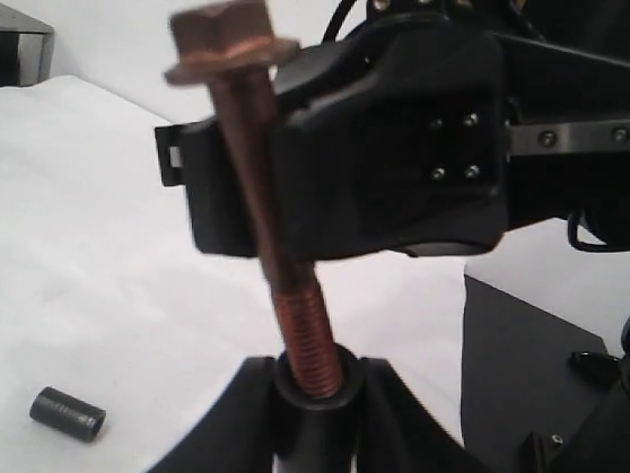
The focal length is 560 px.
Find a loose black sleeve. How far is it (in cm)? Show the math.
Pixel: (67, 414)
Edges: (34, 401), (101, 429)
Span in the image = sqrt((101 - 34)^2 + (429 - 401)^2) = 73 px
True span: about 3.6 cm
Depth = focal length * true span / span in the image = 560 * 3.6 / 73 = 27.6 cm
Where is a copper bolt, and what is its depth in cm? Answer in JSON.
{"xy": [253, 192], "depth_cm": 8.9}
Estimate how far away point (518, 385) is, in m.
0.49
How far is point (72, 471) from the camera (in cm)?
27.6
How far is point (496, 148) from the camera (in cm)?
10.9
